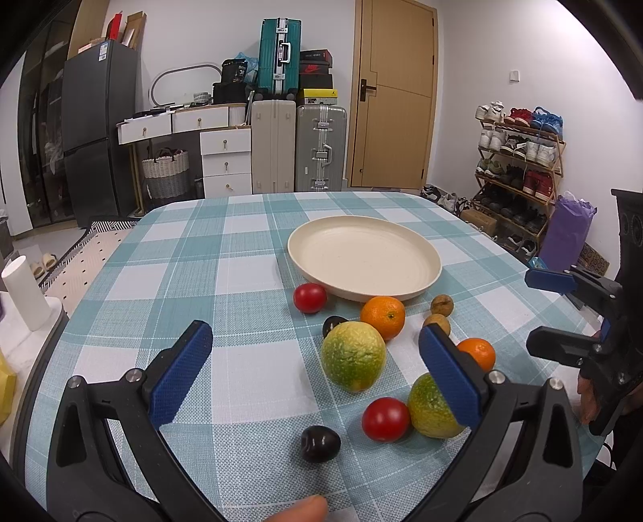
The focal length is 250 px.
If you measured straight from the point at 164,253 to the shoe rack located at 519,169 with a ruler, what would you get? A rough figure will do. Reply in plain English.
=> Around 1.93 meters, point to point.
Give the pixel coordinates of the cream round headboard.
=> I don't see any cream round headboard in this image.
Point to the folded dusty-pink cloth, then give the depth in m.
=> There isn't a folded dusty-pink cloth in this view.
Could you estimate how far the cream plate is from the camera? A rough figure will do. Reply in plain English.
=> Around 0.36 meters.
